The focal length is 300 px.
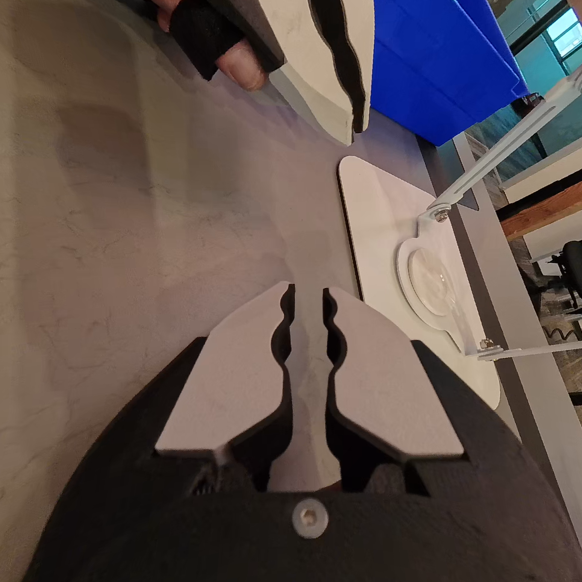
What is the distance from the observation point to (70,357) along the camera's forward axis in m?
0.114

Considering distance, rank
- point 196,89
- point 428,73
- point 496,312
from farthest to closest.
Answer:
point 496,312 → point 428,73 → point 196,89

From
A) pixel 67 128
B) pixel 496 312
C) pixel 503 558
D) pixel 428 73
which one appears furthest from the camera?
pixel 496 312

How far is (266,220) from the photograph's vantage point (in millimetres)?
190

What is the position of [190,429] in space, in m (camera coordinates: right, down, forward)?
(-0.022, 0.031, 0.068)

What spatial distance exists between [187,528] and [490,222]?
0.504m

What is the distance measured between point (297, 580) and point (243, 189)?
0.181 metres

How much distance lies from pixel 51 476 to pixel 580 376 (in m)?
4.249

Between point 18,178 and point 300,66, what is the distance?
122 mm

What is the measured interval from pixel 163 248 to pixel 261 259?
5.2cm

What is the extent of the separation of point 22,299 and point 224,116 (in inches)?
6.06

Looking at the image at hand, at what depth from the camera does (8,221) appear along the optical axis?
12.0 centimetres

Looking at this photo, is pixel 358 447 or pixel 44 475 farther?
pixel 44 475

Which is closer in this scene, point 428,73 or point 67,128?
point 67,128

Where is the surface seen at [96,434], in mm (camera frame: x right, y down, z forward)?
(-68, 51, 110)

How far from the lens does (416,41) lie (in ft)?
0.850

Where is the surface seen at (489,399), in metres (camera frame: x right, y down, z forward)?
(0.177, 0.096, 0.253)

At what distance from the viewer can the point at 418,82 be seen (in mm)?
298

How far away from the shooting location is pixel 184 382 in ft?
0.264

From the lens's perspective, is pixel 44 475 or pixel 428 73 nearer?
pixel 44 475

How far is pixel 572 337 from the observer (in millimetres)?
3179

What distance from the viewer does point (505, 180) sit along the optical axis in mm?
3686

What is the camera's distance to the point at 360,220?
0.784 feet
